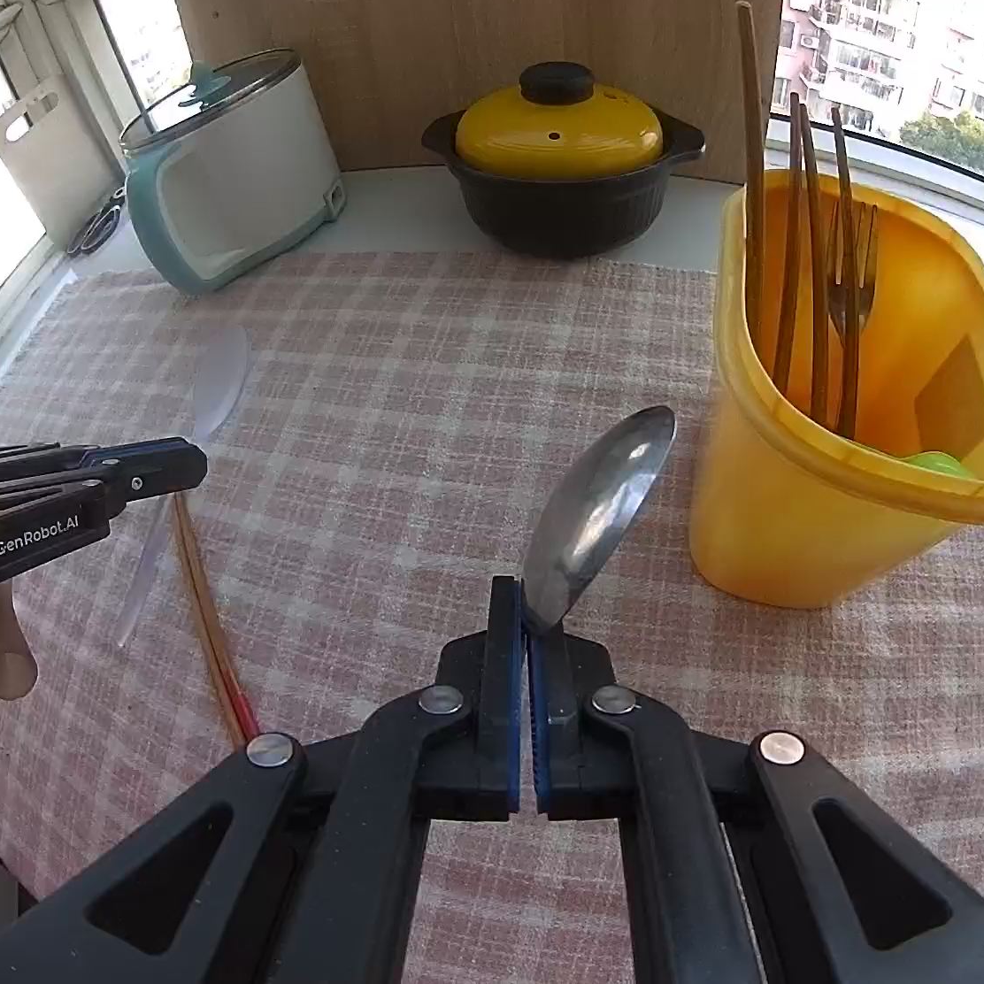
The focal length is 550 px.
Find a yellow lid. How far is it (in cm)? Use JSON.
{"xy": [558, 126], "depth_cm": 29.8}
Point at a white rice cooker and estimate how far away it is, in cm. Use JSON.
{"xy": [234, 174], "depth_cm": 33.2}
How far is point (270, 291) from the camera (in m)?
0.385
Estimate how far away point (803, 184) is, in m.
0.177
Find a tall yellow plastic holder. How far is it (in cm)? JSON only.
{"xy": [799, 514], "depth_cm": 14.5}
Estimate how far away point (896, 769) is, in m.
0.172
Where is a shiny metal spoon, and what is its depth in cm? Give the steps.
Location: (603, 490)
Edges: (553, 489), (623, 534)
Size in pixels = √((623 − 553)² + (534 − 489)²) = 83 px
Actual size ≈ 1.7 cm
Depth = focal length × actual size / size in pixels = 550 × 1.7 / 83 = 11.3 cm
